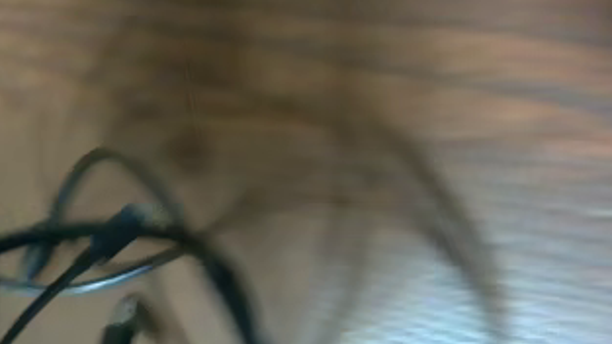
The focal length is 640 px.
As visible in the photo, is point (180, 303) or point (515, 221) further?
point (180, 303)

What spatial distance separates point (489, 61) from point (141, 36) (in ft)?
0.441

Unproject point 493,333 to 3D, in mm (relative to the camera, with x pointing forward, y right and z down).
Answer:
(187, 51, 46)

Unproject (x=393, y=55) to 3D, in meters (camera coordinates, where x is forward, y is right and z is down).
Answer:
(0.201, 0.025, -0.034)

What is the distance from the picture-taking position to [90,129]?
0.894ft

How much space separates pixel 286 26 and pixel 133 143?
83 millimetres

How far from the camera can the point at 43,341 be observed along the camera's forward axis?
0.974ft

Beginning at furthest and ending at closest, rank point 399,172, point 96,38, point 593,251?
point 96,38 > point 399,172 > point 593,251

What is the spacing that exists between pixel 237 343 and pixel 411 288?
7.2cm

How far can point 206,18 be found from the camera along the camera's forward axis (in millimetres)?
237

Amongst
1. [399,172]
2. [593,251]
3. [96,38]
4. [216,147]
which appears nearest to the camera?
[593,251]

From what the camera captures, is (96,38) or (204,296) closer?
(204,296)

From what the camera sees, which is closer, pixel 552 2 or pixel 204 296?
pixel 552 2

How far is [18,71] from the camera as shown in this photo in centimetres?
29.9

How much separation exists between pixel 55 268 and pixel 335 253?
5.99 inches

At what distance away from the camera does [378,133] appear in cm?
20.4

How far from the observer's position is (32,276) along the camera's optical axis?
0.986ft

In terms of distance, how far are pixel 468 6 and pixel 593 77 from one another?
3.7 centimetres

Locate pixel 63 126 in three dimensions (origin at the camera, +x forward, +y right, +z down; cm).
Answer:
(28.2, -11.2, -2.2)

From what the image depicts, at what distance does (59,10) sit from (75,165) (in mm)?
70

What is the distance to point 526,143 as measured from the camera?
0.183 meters

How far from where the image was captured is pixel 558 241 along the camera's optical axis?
0.179m

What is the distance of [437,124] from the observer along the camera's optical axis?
0.194 metres
